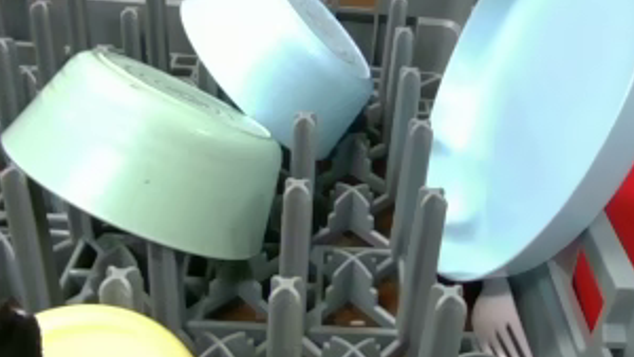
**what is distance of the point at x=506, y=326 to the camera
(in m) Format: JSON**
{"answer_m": 0.288}

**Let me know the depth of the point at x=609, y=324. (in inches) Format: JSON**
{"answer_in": 8.7}

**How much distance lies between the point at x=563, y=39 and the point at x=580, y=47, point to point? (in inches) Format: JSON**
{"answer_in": 0.7}

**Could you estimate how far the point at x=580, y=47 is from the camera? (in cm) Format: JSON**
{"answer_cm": 29.4}

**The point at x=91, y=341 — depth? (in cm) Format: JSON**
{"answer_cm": 16.1}

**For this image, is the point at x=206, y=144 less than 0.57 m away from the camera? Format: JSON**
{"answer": true}

